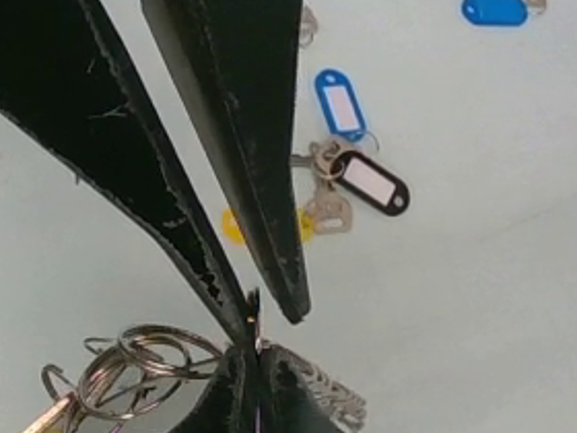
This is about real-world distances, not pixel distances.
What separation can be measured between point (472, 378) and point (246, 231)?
12.17 inches

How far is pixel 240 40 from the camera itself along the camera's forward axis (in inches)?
4.41

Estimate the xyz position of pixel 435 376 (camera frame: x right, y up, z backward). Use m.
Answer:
(0.077, -0.084, -0.418)

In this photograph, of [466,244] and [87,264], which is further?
[466,244]

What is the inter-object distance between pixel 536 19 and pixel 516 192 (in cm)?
13.4

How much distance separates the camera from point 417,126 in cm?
48.0

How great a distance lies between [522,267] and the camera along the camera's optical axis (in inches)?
18.19

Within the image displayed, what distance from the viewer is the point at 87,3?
3.87 inches

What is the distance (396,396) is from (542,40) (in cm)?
26.8

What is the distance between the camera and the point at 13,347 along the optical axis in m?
0.361

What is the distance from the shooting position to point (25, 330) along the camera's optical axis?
1.201ft

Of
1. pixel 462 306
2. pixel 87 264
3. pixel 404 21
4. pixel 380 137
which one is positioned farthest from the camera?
pixel 404 21

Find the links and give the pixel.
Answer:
(318,386)

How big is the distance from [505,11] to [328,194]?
19.3cm

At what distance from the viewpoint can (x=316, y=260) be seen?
425 millimetres

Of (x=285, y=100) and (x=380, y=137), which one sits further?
(x=380, y=137)

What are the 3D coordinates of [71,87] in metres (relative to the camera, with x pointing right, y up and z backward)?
(-0.028, 0.017, -0.105)

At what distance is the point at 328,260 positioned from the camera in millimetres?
427
